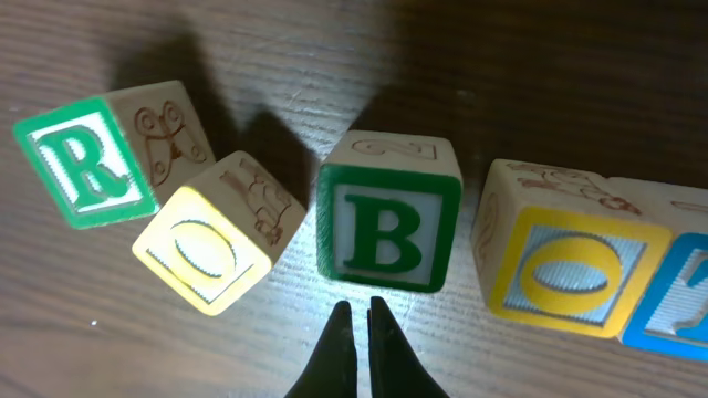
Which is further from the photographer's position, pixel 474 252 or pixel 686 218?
pixel 474 252

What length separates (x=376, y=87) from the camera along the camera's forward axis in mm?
96

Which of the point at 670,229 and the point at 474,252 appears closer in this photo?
the point at 670,229

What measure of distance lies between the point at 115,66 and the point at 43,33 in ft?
0.077

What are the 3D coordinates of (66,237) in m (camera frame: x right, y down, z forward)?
(-0.111, 0.015, 0.139)

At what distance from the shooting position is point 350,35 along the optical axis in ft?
0.303

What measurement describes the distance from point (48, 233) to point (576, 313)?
180mm

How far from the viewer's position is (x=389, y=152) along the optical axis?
0.084 metres

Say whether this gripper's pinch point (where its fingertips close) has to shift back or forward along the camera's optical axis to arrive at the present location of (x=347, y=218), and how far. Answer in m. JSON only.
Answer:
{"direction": "back", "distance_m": 0.018}

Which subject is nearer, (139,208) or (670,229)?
(670,229)

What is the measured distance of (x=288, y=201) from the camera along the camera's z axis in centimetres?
10.9

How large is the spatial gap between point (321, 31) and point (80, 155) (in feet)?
0.219

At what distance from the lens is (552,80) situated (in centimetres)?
8.8

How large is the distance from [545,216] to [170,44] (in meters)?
0.106

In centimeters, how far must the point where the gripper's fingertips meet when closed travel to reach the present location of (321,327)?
4.3

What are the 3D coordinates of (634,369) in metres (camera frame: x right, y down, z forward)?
(0.094, 0.057, 0.118)

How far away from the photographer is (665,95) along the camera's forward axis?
0.085 meters

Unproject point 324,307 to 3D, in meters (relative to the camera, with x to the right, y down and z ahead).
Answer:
(-0.009, 0.040, 0.130)

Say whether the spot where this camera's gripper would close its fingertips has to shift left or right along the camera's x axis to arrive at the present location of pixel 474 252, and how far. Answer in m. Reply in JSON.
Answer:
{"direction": "right", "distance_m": 0.035}

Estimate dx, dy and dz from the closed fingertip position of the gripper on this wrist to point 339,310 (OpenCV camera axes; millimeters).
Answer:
(-3, -8, -10)

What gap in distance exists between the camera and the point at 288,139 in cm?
10.7

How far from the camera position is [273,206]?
102 millimetres

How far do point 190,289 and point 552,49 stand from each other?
11.0 centimetres

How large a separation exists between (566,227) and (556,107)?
1.41 inches

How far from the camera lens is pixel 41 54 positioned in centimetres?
10.9
